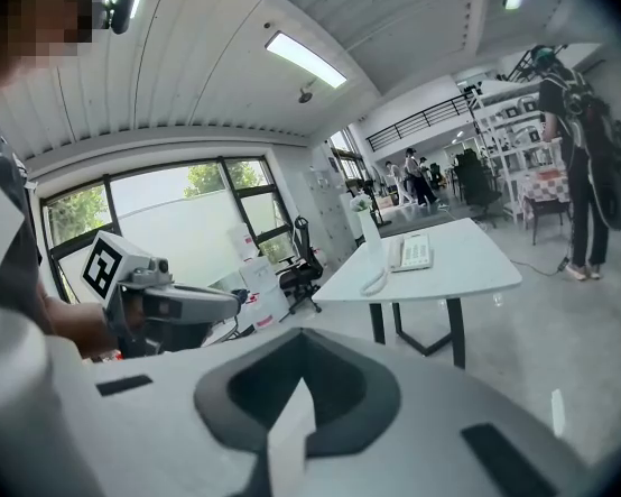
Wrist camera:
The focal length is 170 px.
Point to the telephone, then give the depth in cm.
413,254, 61 centimetres
